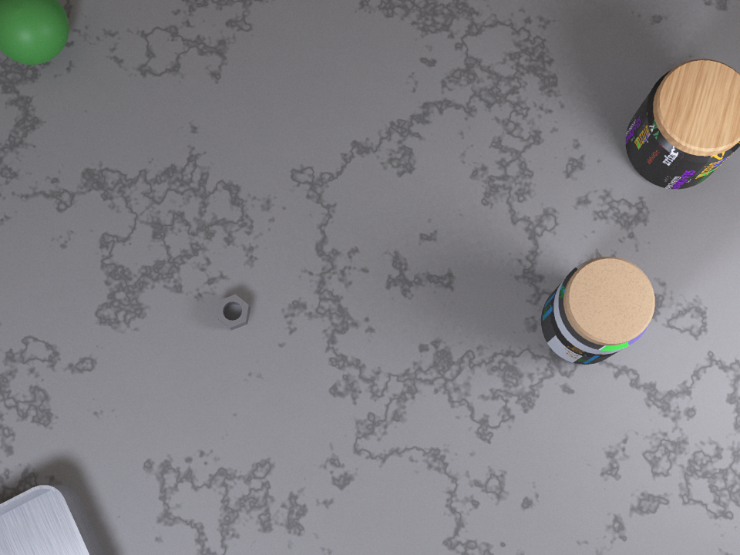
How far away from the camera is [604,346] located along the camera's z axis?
80.3 centimetres

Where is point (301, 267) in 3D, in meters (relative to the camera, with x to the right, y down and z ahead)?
(-0.059, -0.009, 0.919)

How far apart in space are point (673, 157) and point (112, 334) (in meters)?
0.493

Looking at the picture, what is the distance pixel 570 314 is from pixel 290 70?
350 mm

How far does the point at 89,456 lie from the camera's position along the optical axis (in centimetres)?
88.8

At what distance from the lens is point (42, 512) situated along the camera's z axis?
877 mm

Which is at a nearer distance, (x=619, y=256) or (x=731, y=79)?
(x=731, y=79)

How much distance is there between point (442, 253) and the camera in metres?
0.920

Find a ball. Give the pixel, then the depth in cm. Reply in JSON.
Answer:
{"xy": [32, 30], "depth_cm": 90.1}

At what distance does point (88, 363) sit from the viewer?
35.59 inches

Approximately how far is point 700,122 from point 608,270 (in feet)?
0.484

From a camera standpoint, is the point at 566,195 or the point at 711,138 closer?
the point at 711,138

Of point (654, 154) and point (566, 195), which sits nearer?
point (654, 154)

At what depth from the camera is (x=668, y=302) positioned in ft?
2.983

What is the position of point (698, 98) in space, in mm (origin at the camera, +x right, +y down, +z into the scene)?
(261, -142, 838)

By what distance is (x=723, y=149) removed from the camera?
2.727ft

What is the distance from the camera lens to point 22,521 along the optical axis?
87.5 centimetres

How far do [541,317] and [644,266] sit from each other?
0.340 feet
